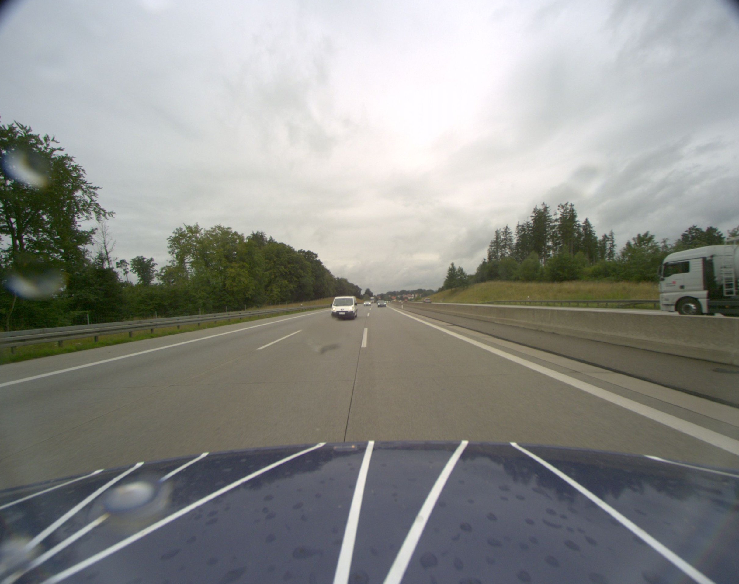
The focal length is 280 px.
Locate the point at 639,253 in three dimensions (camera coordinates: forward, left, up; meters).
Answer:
(39.68, -38.83, 5.49)

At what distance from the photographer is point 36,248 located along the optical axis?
1105 inches

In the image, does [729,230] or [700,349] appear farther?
[729,230]

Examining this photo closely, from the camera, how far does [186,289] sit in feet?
146

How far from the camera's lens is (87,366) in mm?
8008

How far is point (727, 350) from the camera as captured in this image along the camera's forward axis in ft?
17.3

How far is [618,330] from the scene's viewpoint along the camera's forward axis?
764 centimetres

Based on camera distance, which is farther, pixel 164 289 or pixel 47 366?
pixel 164 289

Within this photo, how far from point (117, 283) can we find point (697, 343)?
54.1 meters

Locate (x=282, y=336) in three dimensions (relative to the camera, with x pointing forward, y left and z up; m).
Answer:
(13.36, 4.17, -2.17)

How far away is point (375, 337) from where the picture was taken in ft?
38.8

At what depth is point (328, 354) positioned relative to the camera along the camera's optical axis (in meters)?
8.54

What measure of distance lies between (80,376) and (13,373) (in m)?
2.44

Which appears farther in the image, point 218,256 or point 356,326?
point 218,256

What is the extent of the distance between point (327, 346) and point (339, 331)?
4550 mm

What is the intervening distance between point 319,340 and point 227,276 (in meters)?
51.3

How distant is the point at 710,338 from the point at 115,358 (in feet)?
51.6

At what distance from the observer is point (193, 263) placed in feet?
164

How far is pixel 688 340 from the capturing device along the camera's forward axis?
596 centimetres

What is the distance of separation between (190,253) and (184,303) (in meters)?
12.6

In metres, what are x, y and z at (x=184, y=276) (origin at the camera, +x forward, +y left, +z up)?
(52.46, 34.70, 2.73)

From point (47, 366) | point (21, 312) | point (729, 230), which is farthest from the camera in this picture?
point (729, 230)

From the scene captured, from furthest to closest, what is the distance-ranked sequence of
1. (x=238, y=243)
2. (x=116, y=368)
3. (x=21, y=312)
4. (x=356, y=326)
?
1. (x=238, y=243)
2. (x=21, y=312)
3. (x=356, y=326)
4. (x=116, y=368)
